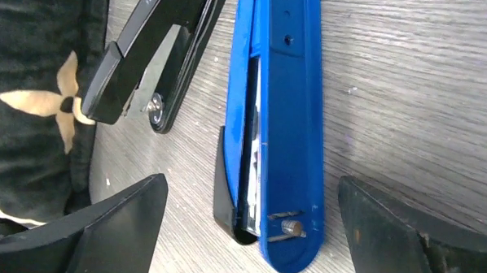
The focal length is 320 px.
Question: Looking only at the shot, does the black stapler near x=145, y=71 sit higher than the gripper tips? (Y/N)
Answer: Y

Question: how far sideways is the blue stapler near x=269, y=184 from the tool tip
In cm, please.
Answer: 0.8 cm right

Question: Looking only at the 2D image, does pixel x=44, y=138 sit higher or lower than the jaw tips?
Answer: higher

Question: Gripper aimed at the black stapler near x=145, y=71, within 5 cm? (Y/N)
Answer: N

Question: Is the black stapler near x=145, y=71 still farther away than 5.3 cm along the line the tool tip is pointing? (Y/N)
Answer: Y

